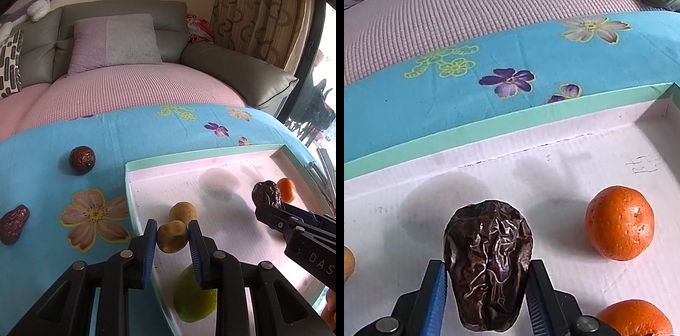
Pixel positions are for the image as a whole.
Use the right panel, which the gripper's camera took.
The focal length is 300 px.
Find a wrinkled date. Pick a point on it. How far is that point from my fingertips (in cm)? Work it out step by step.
Where the fingertips would meet: at (485, 274), depth ≈ 12.9 cm
Wrinkled date: at (488, 264), depth ≈ 11.1 cm
Forward = object depth - fingertip depth = 11.1 - 12.9 = -1.8 cm
Right of the fingertips ≈ 0.1 cm
Down from the fingertips ≈ -0.9 cm
Total distance = √(forward² + right² + down²) = √((-1.8)² + 0.1² + (-0.9)²) = 2.0 cm
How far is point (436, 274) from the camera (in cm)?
10.7
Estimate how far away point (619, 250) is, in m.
0.126
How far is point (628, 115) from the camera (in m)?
0.186
